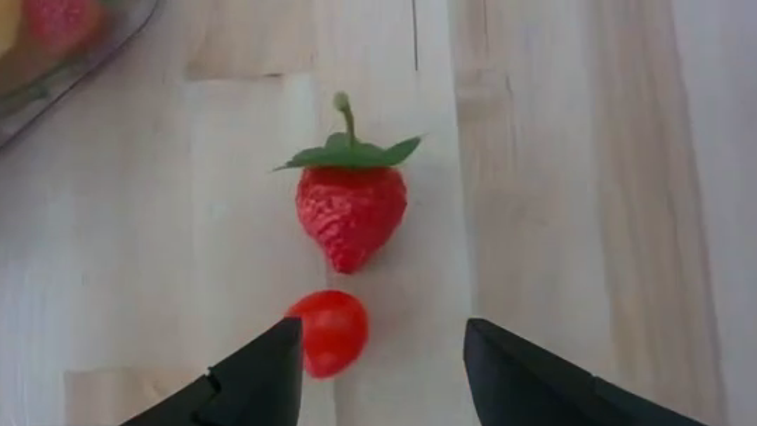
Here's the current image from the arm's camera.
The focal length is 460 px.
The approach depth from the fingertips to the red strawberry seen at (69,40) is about 5.6 cm.
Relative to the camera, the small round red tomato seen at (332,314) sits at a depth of 13.2 cm.
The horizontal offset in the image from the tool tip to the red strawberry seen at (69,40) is 9.5 cm to the left.
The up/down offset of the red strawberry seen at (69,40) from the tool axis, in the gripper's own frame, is 7.1 cm up.
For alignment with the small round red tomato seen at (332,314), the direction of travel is left.
